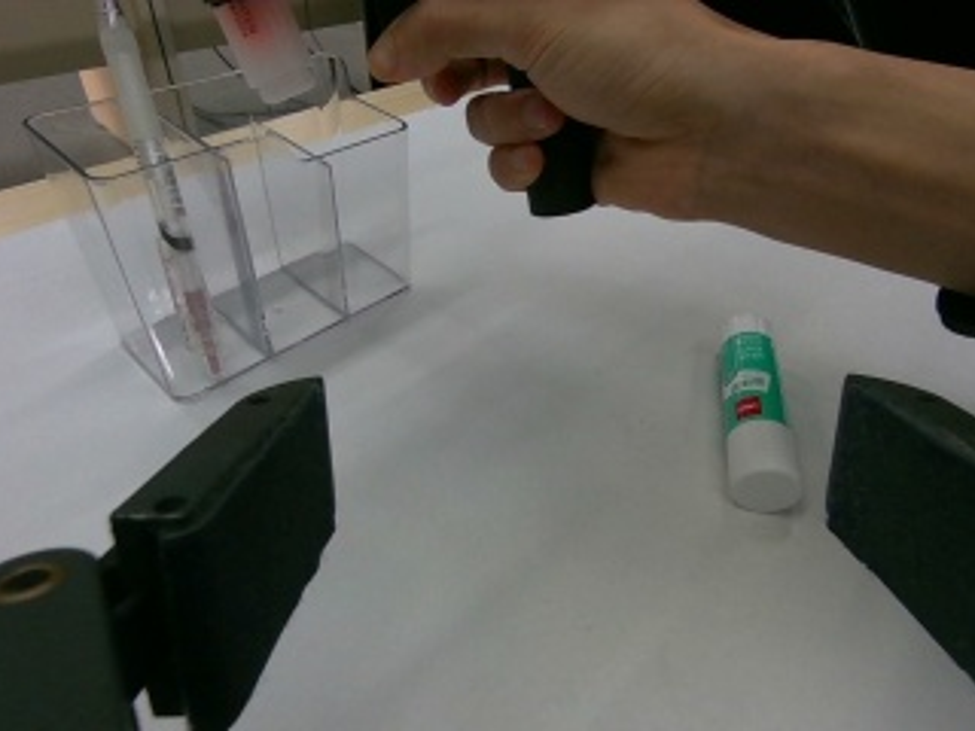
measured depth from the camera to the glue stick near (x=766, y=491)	25 cm.
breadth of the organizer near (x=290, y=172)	14 cm.
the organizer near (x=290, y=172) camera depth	25 cm.
